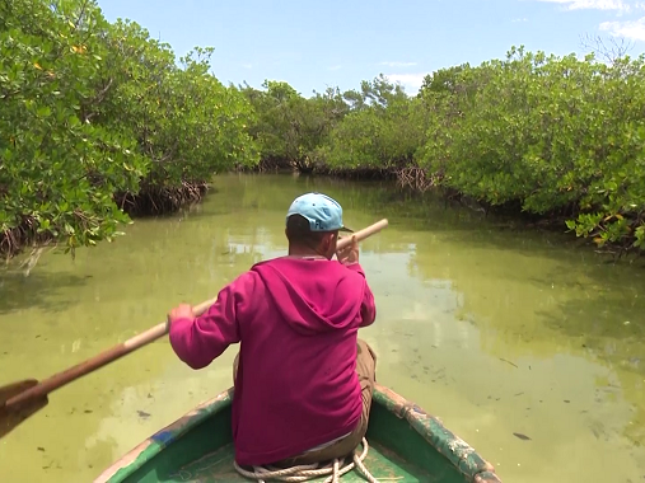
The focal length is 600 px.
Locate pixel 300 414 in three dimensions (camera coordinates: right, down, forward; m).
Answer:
(-0.07, 0.60, 2.06)

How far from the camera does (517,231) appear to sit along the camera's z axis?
9.93 metres

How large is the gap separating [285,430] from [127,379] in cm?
232

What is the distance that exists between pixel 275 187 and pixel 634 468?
18.6 metres

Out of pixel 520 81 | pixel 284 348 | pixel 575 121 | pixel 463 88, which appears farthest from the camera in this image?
pixel 463 88

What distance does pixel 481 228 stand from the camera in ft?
34.3

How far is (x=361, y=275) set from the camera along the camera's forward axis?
2.23m

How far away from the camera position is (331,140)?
83.7 ft

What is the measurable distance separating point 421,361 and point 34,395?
2.66 meters

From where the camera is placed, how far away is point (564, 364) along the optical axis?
429 centimetres

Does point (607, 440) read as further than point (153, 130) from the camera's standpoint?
No

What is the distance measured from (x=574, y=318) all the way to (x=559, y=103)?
4.87m

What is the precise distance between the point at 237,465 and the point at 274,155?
29.5 m

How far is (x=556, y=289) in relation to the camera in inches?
246

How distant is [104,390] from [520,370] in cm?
282

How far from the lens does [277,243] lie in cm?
918

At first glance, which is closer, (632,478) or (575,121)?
(632,478)

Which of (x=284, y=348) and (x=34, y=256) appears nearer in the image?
(x=284, y=348)

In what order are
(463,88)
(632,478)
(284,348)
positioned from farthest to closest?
(463,88) → (632,478) → (284,348)

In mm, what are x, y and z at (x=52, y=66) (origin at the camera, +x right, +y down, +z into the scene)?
(-2363, -1539, 5443)

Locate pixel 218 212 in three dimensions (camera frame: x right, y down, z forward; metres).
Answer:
(-2.25, -0.62, 13.18)

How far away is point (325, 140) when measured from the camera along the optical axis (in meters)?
28.5

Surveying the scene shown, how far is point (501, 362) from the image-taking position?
171 inches
